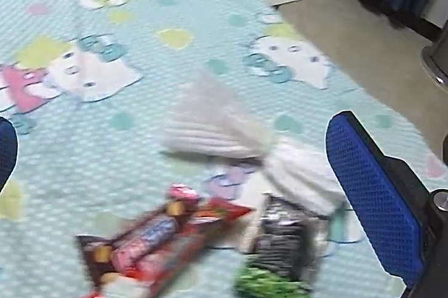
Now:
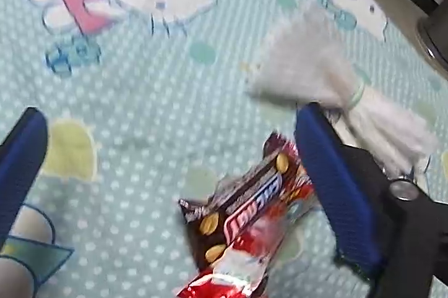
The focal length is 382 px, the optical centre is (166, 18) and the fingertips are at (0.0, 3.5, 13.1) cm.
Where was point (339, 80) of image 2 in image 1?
[245, 135]
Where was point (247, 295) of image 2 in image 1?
out of view
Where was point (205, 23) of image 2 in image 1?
[130, 95]
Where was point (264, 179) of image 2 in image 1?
[156, 222]
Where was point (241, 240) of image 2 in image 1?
[131, 269]
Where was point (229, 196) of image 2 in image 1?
[120, 234]
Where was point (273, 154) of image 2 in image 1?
[170, 202]
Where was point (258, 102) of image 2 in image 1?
[172, 159]
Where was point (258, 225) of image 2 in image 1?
[149, 258]
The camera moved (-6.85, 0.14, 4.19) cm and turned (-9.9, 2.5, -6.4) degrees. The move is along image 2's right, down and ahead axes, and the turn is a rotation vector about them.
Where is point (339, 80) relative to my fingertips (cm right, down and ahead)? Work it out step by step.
In image 1: (245, 135)
Lens distortion: too large to triangulate
Depth by eye ~ 20.9 cm
Right of the camera ~ 10.3 cm
Down from the camera ~ 3.7 cm
From the fingertips = (right, down, depth) - fingertips = (10.3, 3.7, 20.9) - (0.0, 3.5, 13.1) = (10.3, 0.2, 7.8) cm
Between the fingers? no
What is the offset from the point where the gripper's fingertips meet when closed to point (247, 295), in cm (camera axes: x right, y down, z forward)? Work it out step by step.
In image 1: out of view, so can't triangulate
Depth by eye ~ 11.5 cm
Right of the camera ~ 3.1 cm
Down from the camera ~ 10.6 cm
From the fingertips = (right, down, depth) - fingertips = (3.1, 10.6, 11.5) - (0.0, 3.5, 13.1) = (3.1, 7.1, -1.6) cm
Between the fingers? no
